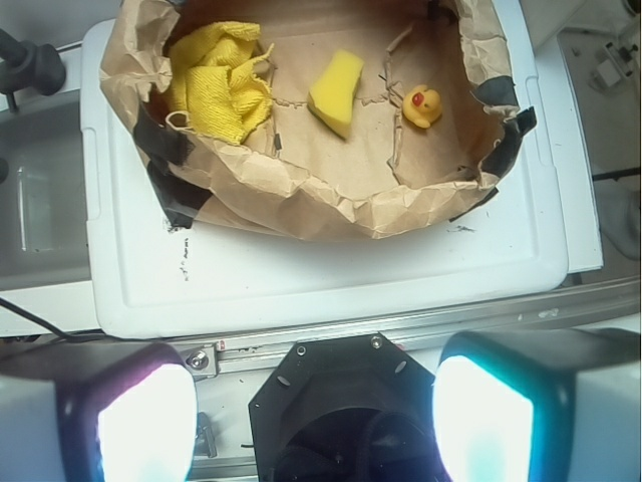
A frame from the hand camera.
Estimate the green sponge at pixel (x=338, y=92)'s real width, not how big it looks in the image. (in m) 0.04
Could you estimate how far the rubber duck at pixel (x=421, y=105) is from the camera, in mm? 259
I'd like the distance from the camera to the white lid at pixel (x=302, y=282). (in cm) 28
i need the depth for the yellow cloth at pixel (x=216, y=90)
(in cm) 24
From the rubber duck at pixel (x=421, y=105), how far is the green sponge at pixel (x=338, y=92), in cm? 7
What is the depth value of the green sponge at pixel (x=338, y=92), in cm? 26
